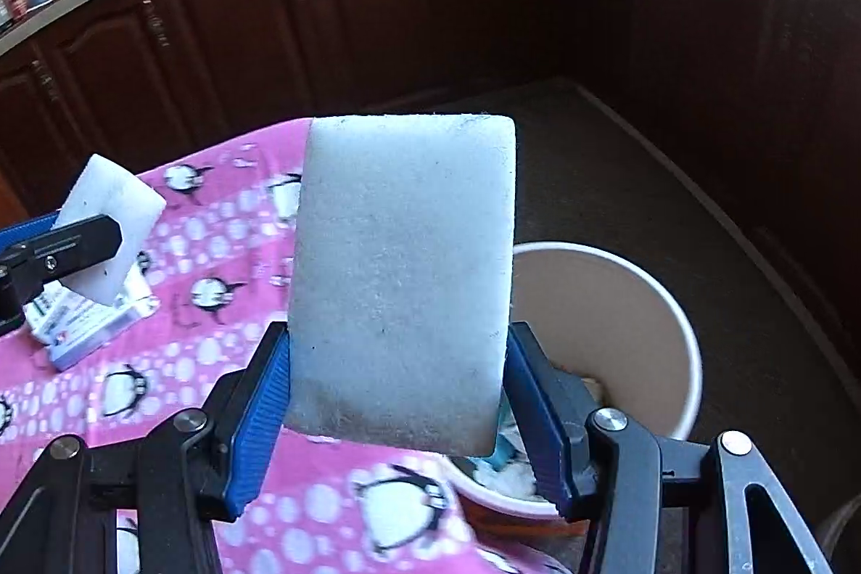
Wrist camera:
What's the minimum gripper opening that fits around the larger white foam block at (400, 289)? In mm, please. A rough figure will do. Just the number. 53
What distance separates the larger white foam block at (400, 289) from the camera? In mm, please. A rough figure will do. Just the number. 104
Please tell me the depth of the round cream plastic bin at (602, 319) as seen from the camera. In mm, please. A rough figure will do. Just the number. 452
